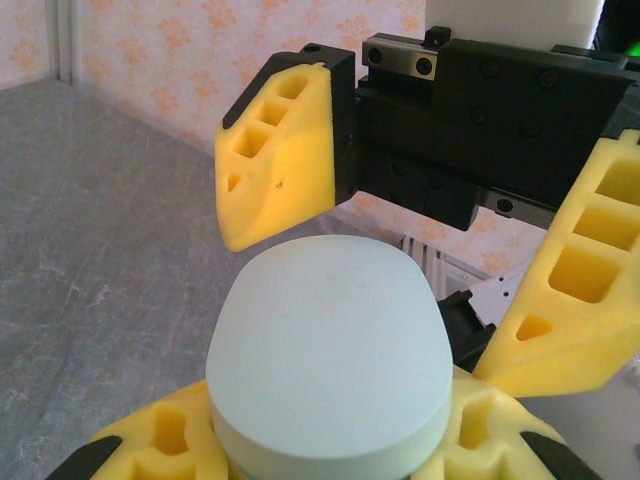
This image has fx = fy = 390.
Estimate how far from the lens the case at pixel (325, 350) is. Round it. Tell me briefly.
Somewhere near 6 centimeters.
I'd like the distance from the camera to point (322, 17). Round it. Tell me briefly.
About 60 centimeters from the camera.
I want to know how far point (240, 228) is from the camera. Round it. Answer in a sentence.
The depth is 12 centimeters.
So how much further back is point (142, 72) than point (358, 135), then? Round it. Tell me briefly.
56 centimeters behind.
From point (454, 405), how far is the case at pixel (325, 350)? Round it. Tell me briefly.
About 3 centimeters.
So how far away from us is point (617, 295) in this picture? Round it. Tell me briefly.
Maybe 8 centimeters.
